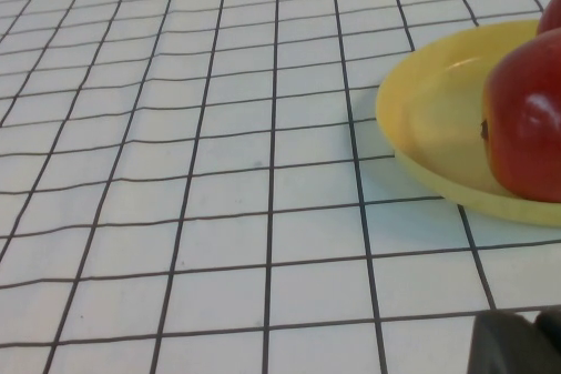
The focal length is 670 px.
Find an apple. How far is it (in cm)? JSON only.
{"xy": [559, 111], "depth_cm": 27.0}
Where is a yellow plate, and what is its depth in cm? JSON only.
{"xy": [431, 123], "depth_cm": 38.7}
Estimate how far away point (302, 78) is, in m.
0.458
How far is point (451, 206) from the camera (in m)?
0.332
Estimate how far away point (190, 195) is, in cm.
37.4
